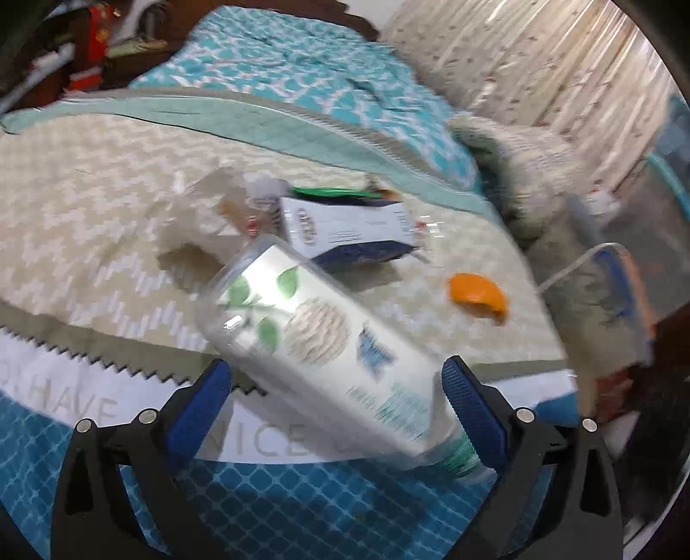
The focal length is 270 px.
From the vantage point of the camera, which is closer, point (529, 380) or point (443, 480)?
point (443, 480)

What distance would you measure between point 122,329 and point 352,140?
0.388 meters

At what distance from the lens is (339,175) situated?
0.314 metres

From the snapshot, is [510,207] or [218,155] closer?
[218,155]

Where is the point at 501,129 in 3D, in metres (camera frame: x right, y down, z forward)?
(0.445, -0.437, 0.524)

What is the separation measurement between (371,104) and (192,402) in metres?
0.890

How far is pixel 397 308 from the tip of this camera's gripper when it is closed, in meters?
0.108

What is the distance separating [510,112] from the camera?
93.0 centimetres

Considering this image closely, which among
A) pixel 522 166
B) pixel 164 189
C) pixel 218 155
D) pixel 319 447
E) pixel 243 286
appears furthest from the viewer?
pixel 522 166

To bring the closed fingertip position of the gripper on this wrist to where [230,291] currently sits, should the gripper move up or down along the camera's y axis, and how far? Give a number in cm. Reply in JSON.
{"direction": "up", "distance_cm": 3.4}

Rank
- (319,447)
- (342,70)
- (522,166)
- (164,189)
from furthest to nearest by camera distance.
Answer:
(342,70), (522,166), (164,189), (319,447)

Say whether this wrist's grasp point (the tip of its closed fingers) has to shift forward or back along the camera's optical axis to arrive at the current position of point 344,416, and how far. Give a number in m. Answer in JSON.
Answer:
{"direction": "back", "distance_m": 0.026}

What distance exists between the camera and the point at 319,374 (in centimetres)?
10.3

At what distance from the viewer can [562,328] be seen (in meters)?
0.426

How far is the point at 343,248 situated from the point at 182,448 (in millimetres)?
142

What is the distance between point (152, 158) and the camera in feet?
0.661

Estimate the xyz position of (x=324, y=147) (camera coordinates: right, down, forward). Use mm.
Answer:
(-20, -204, 344)

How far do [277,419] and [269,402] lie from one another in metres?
0.011

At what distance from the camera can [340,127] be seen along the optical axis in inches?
14.61

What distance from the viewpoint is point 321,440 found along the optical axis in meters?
0.137

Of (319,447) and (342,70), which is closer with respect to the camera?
(319,447)

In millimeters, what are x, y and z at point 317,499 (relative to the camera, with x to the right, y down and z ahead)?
(-12, 119, 115)

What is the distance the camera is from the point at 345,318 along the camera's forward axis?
11.4 centimetres

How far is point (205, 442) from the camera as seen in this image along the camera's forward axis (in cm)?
11.0

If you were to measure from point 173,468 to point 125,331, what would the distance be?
4.28 inches

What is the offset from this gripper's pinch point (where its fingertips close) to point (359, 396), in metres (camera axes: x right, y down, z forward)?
(0.009, 0.010, -0.027)

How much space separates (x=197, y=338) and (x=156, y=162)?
198 mm
